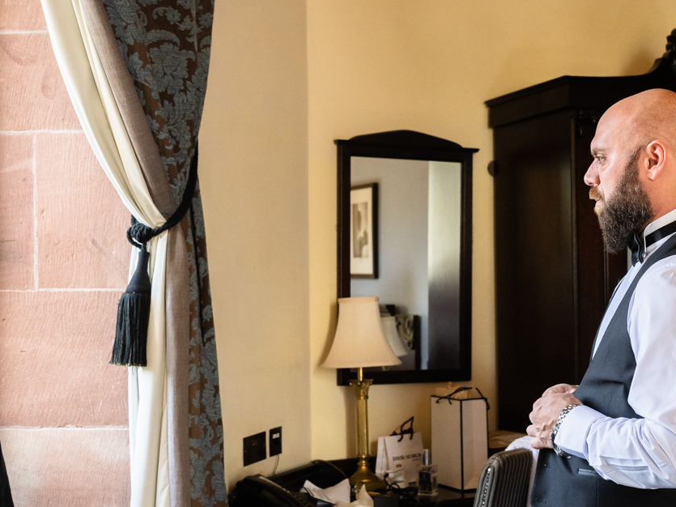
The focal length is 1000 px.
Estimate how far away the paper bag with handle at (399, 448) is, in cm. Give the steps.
Opposite edges: (409, 417), (409, 484)
Physical size ≈ 24.5 cm
Apparent size = 484 - 417 = 67 px
Distance = focal length × physical size / apparent size = 1000 × 24.5 / 67 = 365.7 cm
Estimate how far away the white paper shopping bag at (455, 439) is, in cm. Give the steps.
Opposite edges: (461, 386), (460, 492)
Physical size ≈ 38.6 cm
Apparent size = √((461 - 460)² + (492 - 386)²) = 106 px
Distance = focal length × physical size / apparent size = 1000 × 38.6 / 106 = 364.2 cm
